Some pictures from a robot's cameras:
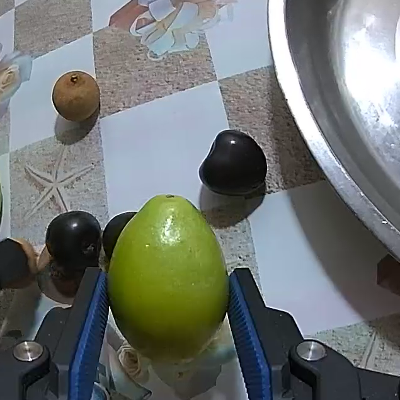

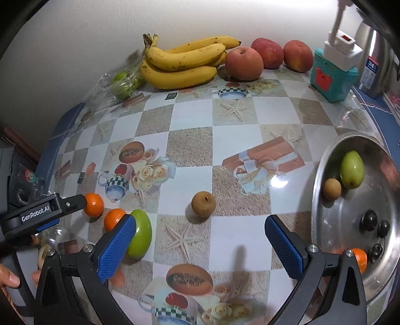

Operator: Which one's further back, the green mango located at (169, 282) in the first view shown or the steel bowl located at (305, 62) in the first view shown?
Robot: The steel bowl is farther.
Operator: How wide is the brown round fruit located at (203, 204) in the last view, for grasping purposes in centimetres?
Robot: Close to 2.5 cm.
